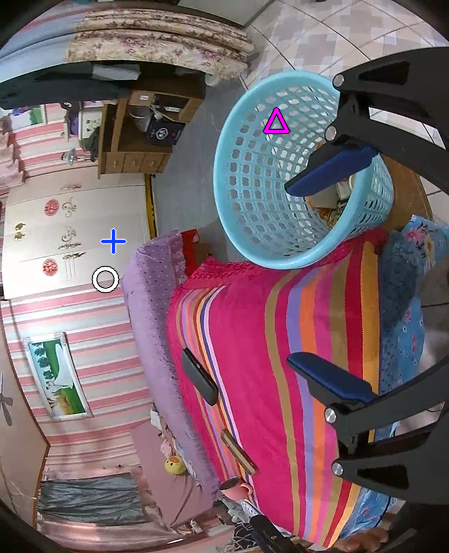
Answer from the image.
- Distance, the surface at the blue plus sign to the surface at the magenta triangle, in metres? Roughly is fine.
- about 2.5 m
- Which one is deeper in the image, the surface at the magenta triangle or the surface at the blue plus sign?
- the surface at the blue plus sign
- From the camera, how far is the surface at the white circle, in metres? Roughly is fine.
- about 2.2 m
